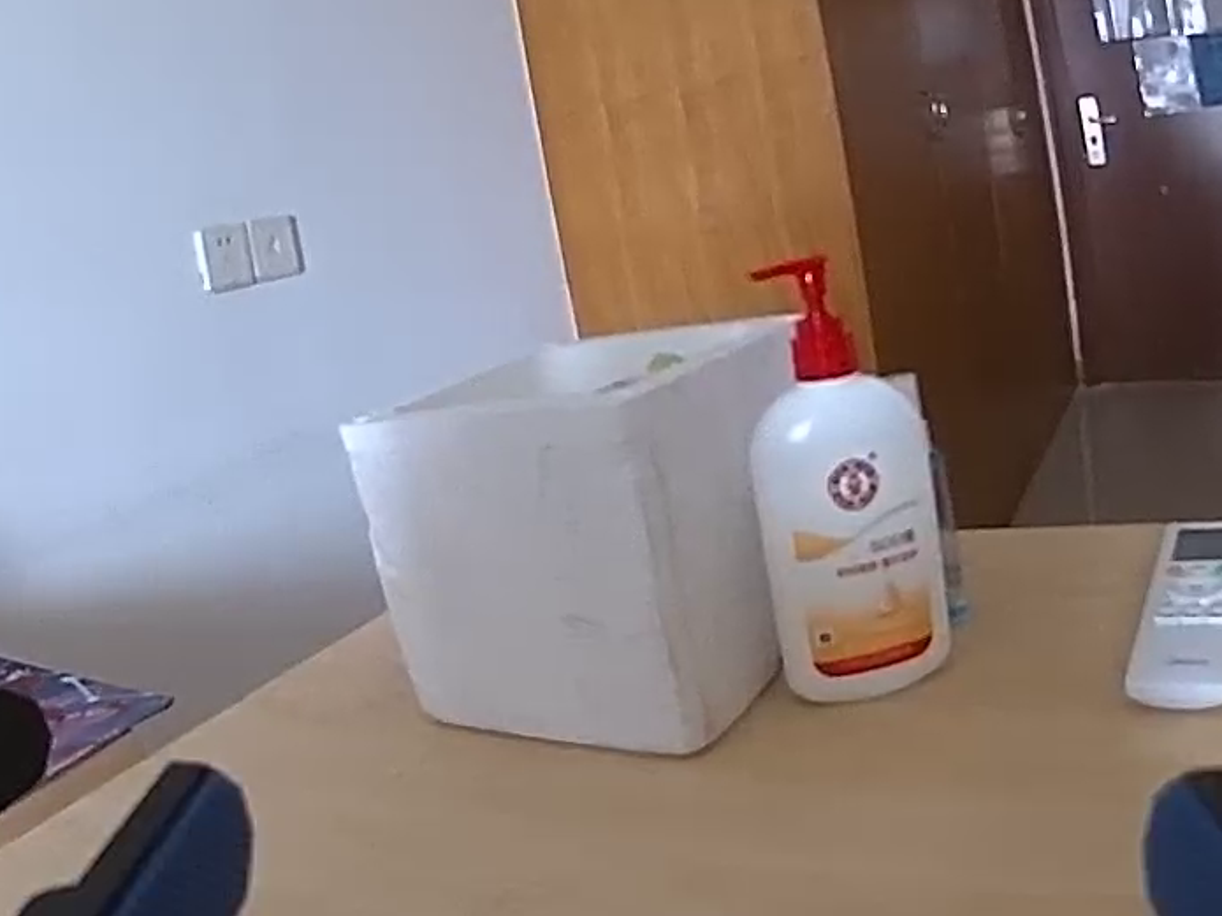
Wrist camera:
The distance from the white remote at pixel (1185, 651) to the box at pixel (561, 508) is 0.270 m.
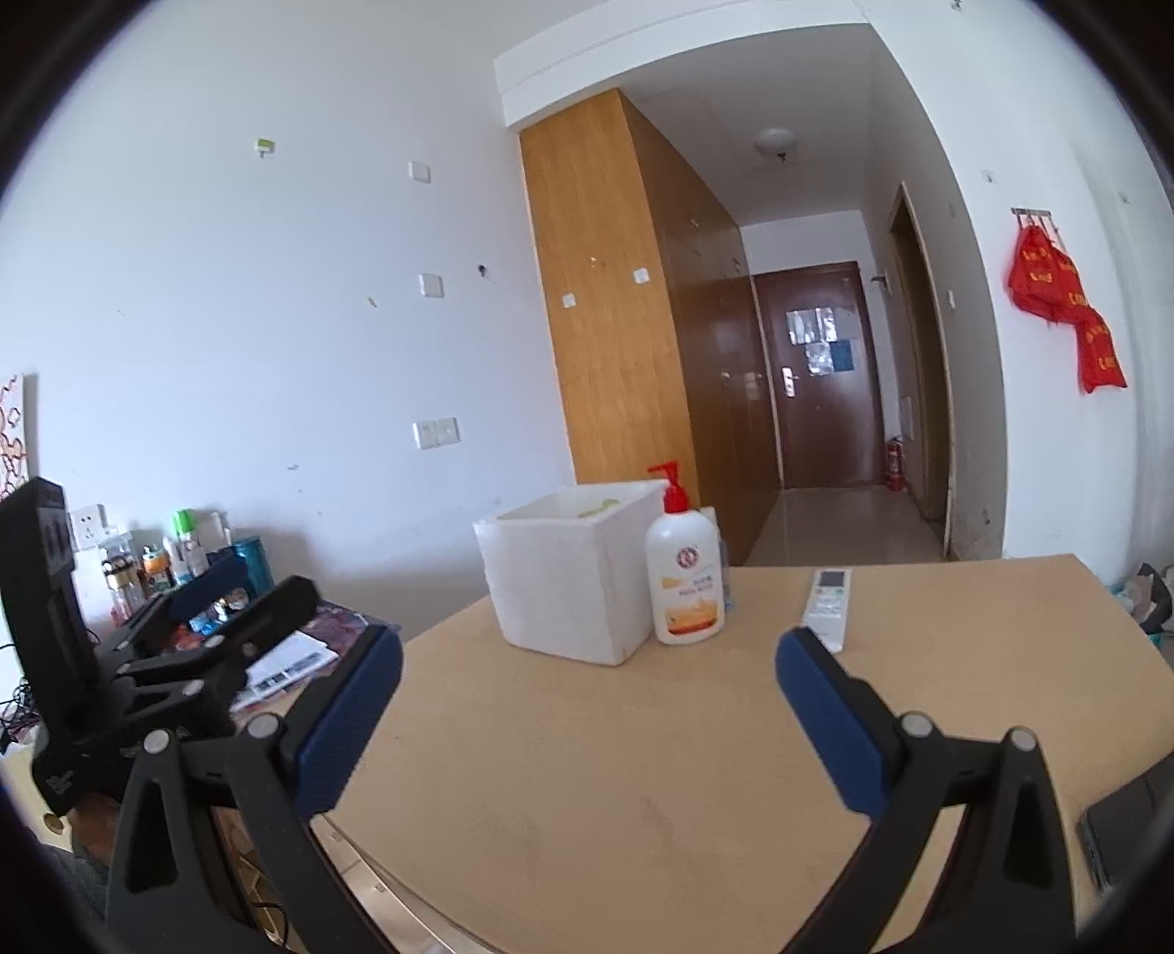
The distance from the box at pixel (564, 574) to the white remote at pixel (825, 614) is 0.281 m.
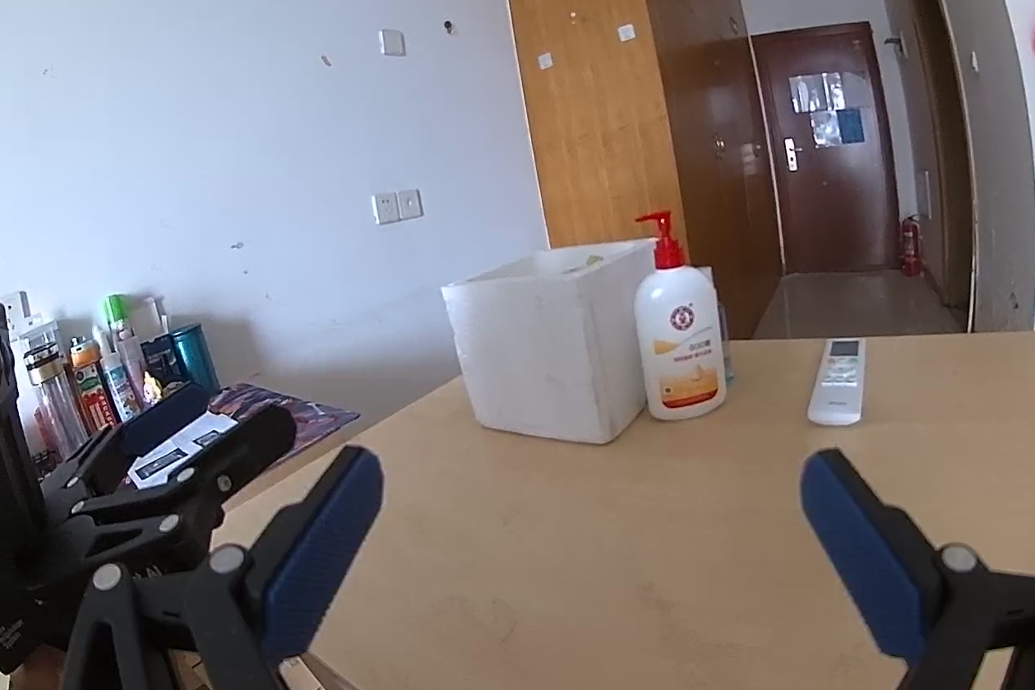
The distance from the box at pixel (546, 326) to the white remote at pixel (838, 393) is 0.275 m.
